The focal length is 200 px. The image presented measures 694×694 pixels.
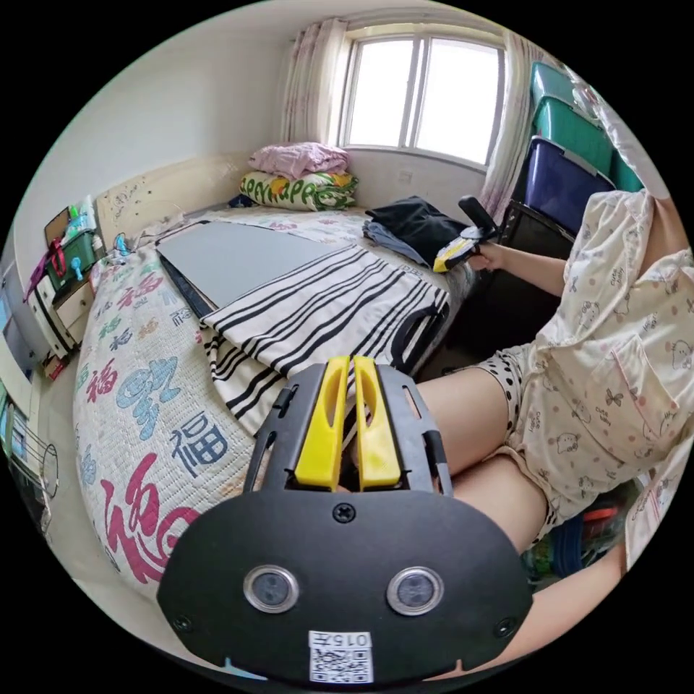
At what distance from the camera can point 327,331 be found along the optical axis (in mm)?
419

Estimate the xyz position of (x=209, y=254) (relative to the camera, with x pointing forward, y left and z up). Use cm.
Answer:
(71.9, 62.4, 44.1)

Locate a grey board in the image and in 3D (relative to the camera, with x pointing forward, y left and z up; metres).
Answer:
[230, 257], at (0.689, 0.477, 0.388)

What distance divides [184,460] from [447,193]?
2122mm

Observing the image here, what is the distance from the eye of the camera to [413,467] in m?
0.06

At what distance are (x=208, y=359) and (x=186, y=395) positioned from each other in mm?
89

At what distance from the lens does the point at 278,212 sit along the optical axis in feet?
4.67

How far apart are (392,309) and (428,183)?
5.531ft

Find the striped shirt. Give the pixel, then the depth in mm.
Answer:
(318,311), 452 mm

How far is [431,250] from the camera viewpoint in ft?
2.55

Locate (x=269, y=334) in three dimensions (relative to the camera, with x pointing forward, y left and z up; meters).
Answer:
(0.394, 0.162, 0.039)

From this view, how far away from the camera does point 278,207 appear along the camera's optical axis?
158.7 cm

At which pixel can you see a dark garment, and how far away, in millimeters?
(408, 216), 821 millimeters

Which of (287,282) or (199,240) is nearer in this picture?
(287,282)

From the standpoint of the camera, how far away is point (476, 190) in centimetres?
109.7

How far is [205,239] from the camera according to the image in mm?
885

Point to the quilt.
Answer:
[144,405]

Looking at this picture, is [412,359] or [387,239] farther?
[387,239]

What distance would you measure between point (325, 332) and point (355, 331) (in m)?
0.06

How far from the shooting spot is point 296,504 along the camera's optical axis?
0.05 m
